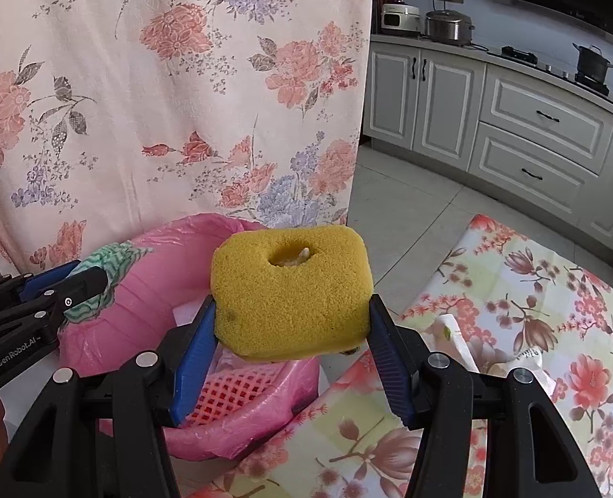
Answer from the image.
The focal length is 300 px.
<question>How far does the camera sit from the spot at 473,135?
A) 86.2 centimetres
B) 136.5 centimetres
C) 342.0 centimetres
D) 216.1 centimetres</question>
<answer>B</answer>
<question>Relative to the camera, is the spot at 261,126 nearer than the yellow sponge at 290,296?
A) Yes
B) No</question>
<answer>B</answer>
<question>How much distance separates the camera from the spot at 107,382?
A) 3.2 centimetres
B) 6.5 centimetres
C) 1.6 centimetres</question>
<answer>B</answer>
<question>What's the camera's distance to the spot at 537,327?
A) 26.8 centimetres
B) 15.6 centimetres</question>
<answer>A</answer>
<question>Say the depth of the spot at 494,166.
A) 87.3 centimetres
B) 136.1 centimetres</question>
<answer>B</answer>
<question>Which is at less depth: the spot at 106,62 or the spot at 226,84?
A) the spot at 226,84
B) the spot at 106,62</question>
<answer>B</answer>
